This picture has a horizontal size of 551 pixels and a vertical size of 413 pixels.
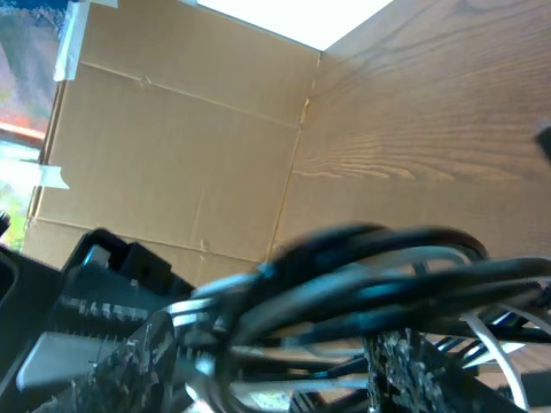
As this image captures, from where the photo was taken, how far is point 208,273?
966 mm

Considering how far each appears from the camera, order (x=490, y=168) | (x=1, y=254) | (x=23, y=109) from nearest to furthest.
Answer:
1. (x=1, y=254)
2. (x=490, y=168)
3. (x=23, y=109)

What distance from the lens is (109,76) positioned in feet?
2.785

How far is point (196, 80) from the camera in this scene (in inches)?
35.93

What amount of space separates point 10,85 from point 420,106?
0.839 metres

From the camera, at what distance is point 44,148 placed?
32.19 inches

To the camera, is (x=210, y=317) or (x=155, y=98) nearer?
(x=210, y=317)

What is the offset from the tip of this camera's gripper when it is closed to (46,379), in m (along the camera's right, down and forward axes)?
(-0.075, 0.025, 0.030)

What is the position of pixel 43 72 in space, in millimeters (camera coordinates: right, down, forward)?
(-521, -300, 807)

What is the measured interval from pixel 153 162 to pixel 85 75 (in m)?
0.247

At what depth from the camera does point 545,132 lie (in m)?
0.369

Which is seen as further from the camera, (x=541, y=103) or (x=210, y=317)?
(x=541, y=103)

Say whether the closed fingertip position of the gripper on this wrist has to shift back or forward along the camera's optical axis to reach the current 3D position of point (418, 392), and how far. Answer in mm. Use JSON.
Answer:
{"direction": "back", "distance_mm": 32}

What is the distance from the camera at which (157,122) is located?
0.891 m

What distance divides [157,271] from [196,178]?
0.754 meters

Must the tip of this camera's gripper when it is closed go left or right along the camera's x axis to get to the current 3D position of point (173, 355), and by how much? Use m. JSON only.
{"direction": "left", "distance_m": 0.020}

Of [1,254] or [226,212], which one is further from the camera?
[226,212]

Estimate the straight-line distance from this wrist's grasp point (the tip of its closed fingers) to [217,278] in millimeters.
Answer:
907

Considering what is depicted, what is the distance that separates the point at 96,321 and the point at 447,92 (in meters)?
0.520

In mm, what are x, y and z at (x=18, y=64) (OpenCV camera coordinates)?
(-567, -313, 791)

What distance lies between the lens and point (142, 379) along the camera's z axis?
2.65 inches

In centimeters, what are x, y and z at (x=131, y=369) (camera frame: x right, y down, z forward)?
(-2.5, 2.9, 6.4)

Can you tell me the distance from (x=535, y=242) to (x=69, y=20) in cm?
96.0

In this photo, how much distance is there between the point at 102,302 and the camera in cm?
14.3

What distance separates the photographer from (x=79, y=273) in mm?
155

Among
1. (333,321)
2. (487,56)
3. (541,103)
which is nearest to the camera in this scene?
(333,321)

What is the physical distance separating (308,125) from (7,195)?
73.1 cm
